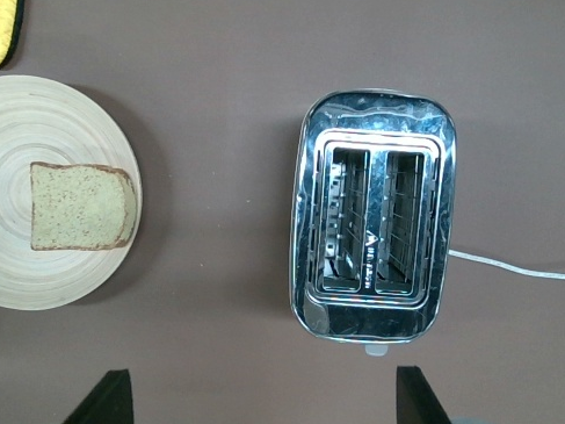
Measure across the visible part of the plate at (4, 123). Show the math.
Actual size ~ 30.2 cm
Opposite edges: (31, 77), (31, 309)
Size in pixels = 309 - 77 = 232 px
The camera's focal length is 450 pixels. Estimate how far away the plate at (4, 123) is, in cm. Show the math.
Depth = focal length * actual size / size in pixels = 450 * 30.2 / 232 = 58.6 cm
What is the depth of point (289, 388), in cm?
63.7
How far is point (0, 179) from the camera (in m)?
0.60
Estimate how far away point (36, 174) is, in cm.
58.0
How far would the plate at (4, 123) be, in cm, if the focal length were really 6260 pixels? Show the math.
Depth = focal length * actual size / size in pixels = 6260 * 30.2 / 232 = 814.9 cm
